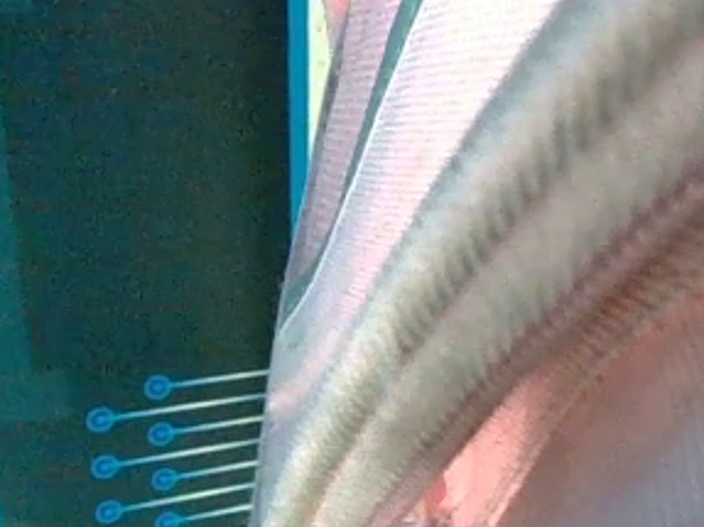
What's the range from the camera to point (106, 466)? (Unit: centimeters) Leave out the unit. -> 71.3
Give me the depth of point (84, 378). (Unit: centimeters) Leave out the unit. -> 69.0
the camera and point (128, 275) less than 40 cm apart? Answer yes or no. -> No.
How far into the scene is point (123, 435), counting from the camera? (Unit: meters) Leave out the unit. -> 0.710
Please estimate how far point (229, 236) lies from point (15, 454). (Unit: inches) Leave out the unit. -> 8.0
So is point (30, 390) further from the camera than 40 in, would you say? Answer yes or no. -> No.
